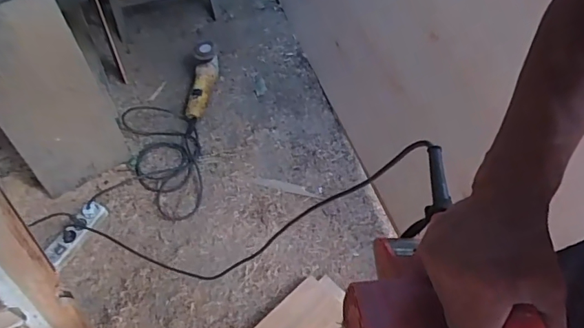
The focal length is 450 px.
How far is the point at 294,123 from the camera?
1.558 metres

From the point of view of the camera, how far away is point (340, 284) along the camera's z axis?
119.9cm

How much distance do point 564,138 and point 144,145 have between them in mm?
1397

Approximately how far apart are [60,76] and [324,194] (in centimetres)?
82.5

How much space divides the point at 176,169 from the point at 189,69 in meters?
0.542

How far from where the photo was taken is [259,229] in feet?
4.311

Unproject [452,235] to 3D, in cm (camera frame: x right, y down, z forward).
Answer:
(12.2, 5.4, 34.6)

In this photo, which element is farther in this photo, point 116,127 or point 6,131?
point 116,127

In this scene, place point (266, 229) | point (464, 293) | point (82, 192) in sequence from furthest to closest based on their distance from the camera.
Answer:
1. point (82, 192)
2. point (266, 229)
3. point (464, 293)

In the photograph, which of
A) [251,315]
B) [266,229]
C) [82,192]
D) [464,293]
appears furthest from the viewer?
[82,192]

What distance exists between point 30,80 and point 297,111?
2.661ft

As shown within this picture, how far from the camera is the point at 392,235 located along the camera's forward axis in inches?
52.25

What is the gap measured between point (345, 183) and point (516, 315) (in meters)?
1.098

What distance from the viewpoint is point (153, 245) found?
4.326ft

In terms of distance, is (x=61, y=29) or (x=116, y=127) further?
(x=116, y=127)

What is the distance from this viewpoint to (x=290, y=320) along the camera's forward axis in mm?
1142

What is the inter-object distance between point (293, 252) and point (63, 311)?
835 millimetres

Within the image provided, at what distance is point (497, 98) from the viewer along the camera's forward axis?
108.6 centimetres

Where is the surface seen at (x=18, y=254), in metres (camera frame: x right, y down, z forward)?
(-0.228, 0.076, 0.380)

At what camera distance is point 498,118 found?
111.3cm

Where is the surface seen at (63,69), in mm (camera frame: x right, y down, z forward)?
(-643, -265, 1281)

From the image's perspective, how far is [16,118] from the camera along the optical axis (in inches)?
49.10
